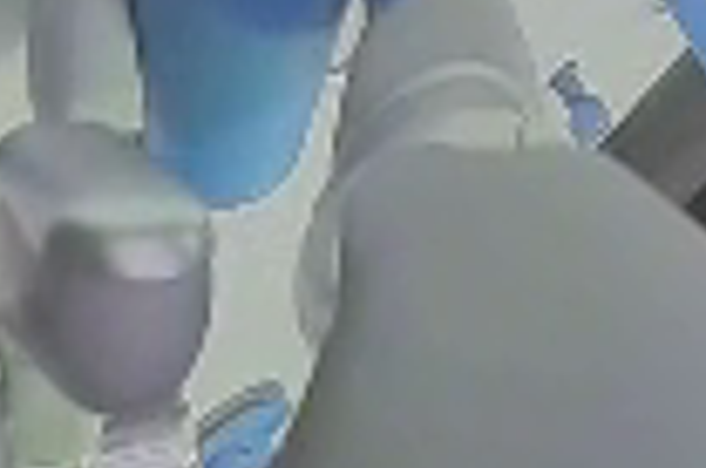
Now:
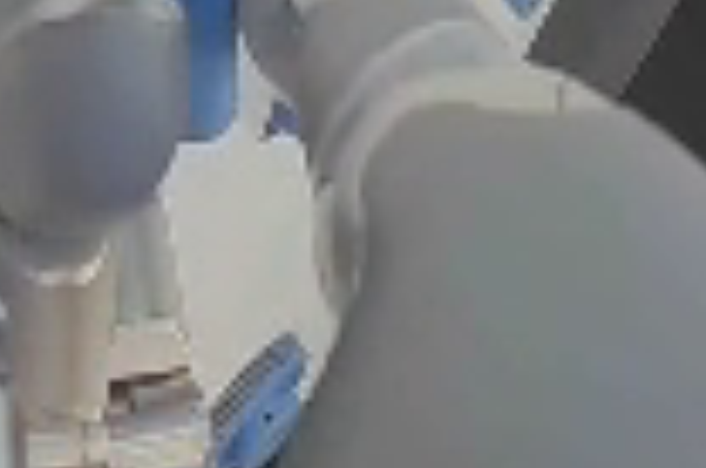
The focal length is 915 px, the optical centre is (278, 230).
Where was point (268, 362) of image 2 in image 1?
[248, 400]
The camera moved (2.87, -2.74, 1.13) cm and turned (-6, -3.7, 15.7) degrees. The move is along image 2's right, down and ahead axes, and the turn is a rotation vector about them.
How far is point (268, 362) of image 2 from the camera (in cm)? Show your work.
Same point in image 1: (248, 400)
Lens distortion: too large to triangulate
Depth ≈ 36.1 cm
